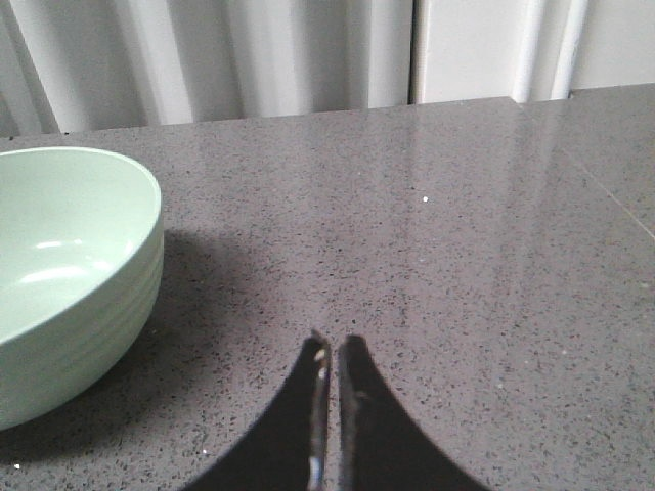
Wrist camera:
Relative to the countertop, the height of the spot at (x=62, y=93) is 2 inches.
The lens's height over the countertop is 10 inches.
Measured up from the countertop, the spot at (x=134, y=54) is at 3 inches.
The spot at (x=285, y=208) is 0 inches above the countertop.
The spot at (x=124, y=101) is 1 inch above the countertop.
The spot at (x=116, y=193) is 3 inches above the countertop.
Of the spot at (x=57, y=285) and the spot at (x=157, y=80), the spot at (x=57, y=285) is lower.
